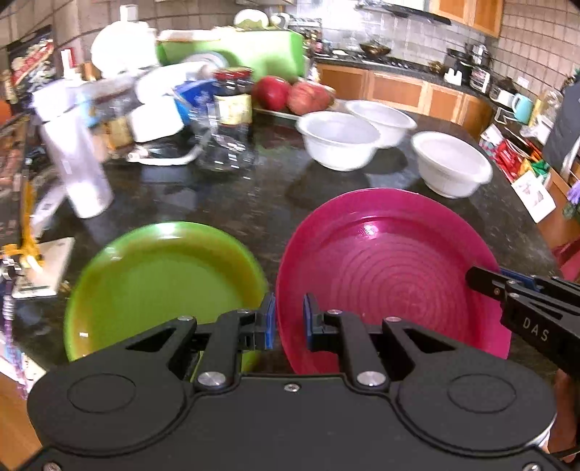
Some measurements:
The depth at the magenta ridged plate at (392, 275) is 187 mm.
The estimated depth of the dark jar at (232, 94) from the camera is 375 mm.
The estimated depth of the green box at (247, 51) from the camera is 558 mm.
The 3D distance between the green box at (247, 51) and the dark jar at (232, 94) comes to 307 mm.
From the camera's viewpoint, the closer of the granite counter at (236, 196) and the green plate at (163, 286) is the green plate.
